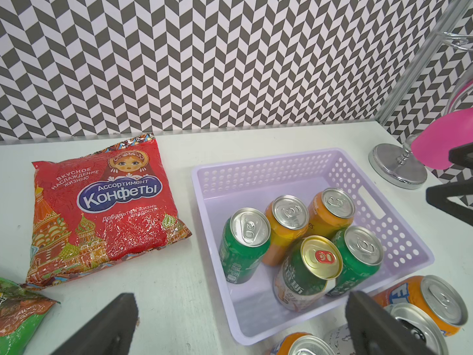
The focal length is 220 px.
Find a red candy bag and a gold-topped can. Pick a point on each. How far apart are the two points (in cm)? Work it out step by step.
Red candy bag: pixel (106, 211), depth ≈ 33.8 cm
Gold-topped can: pixel (313, 261), depth ≈ 28.0 cm
Offset in the image plane ≈ 30.0 cm
Depth offset = 33.8 − 28.0 = 5.8 cm
Distance = √(offset in the image plane² + depth offset²) = √(30.0² + 5.8²) = 30.6 cm
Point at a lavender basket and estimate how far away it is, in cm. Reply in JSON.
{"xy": [235, 185], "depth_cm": 45.9}
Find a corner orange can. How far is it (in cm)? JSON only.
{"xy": [429, 292], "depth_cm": 27.2}
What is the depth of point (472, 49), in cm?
53.1
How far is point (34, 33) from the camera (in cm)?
37.2
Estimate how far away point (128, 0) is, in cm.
37.9
